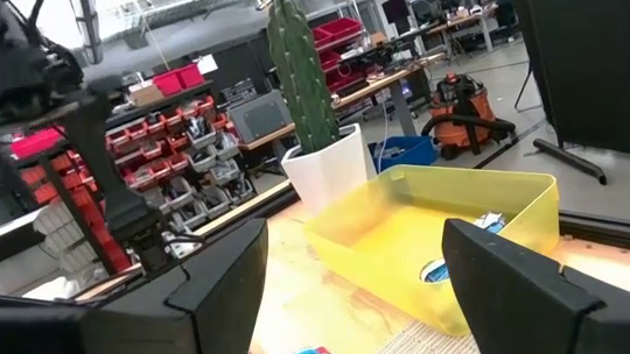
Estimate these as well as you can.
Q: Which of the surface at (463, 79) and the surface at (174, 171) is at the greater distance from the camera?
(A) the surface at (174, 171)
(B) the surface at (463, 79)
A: B
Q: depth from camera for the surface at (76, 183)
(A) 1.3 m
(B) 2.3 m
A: B
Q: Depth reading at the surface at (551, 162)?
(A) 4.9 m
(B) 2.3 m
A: B
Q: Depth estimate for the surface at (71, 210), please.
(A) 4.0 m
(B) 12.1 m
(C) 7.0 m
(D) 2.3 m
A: D
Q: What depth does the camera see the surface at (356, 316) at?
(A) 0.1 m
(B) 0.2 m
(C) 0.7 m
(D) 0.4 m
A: D
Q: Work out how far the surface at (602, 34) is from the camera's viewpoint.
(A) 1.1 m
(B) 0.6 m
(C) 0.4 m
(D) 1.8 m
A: D
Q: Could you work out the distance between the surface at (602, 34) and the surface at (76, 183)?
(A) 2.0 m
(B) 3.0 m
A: B
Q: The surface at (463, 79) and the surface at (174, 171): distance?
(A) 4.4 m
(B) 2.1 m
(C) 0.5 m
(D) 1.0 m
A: B
